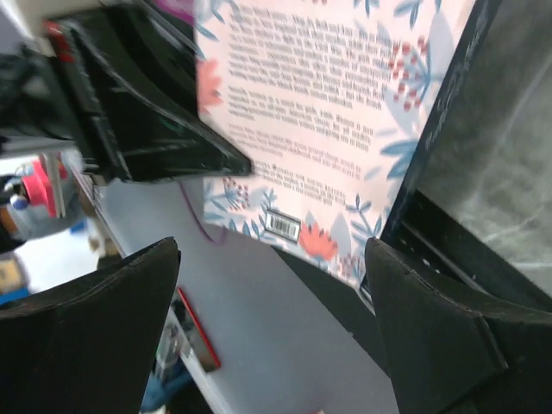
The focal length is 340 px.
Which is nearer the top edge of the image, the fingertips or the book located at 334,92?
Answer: The book located at 334,92.
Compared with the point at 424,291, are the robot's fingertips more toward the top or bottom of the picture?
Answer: Top.
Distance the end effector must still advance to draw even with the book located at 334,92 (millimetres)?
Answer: 62 millimetres.
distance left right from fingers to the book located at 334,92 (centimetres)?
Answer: Right: 2.9 centimetres.
